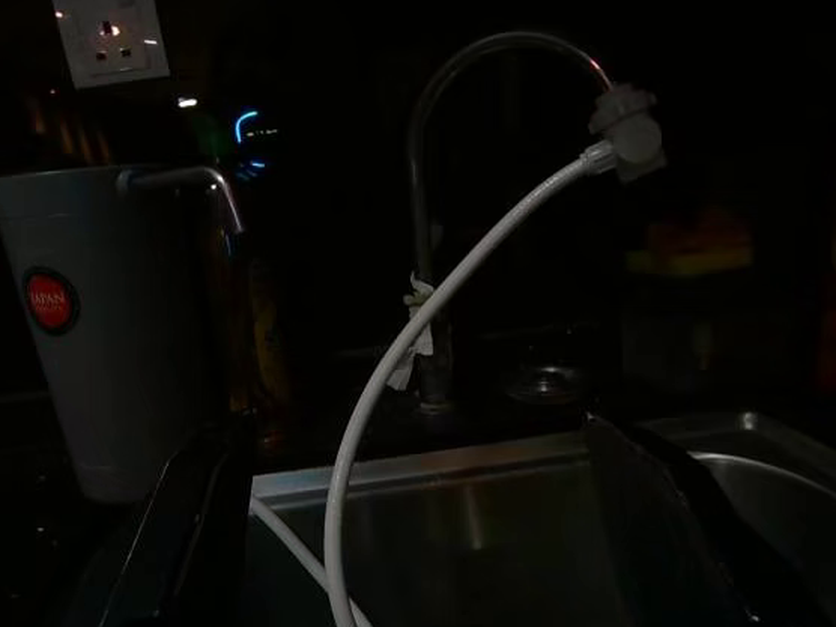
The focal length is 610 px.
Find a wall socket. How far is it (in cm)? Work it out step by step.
Location: (110, 33)
Edge pixels: (61, 37), (158, 23)
Span in the image = √((158 − 61)² + (37 − 23)²) = 98 px
True span ≈ 8.0 cm
Depth = focal length × true span ÷ span in the image = 610 × 8.0 ÷ 98 = 49.8 cm
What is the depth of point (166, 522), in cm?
7.3
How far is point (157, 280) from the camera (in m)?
0.427
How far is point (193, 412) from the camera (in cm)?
46.6
